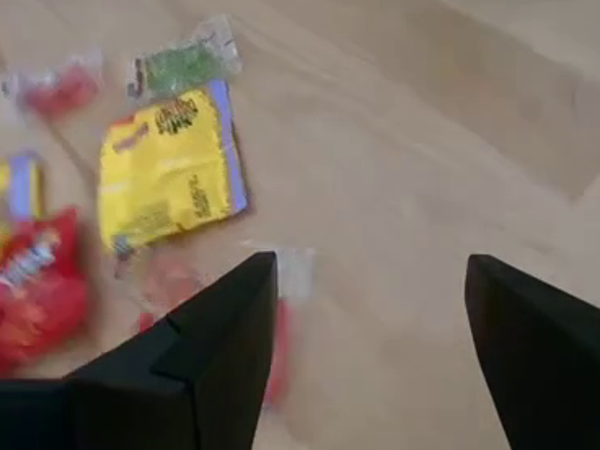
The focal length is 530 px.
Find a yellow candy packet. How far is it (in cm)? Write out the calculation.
Pixel: (172, 189)
Edge pixels: (100, 190), (234, 143)
Apparent span = sqrt((234 - 100)**2 + (190 - 143)**2) = 142 px
Actual span ~ 7.6 cm
Distance = focal length * actual span / apparent span = 530 * 7.6 / 142 = 28.4 cm
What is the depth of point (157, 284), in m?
0.258
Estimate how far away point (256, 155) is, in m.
0.265
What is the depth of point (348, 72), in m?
0.264
